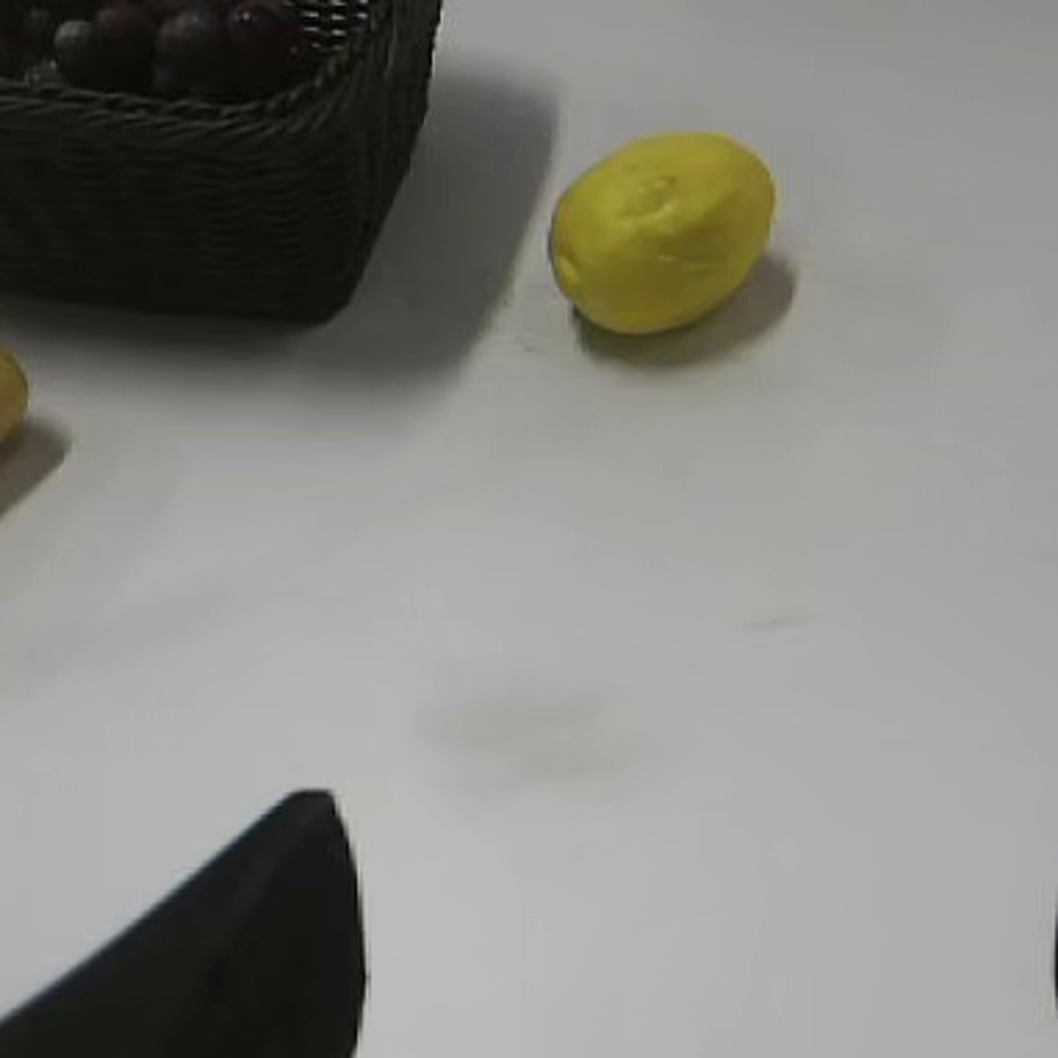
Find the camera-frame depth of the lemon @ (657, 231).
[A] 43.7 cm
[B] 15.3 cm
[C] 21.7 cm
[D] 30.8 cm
A
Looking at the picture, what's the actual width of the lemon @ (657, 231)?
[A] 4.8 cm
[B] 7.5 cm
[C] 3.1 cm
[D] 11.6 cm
B
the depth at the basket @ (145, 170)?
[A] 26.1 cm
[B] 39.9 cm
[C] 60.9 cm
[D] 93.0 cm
B
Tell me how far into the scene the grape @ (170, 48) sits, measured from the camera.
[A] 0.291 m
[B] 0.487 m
B
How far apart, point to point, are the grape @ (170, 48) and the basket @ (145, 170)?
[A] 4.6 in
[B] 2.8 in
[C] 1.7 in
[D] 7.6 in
A
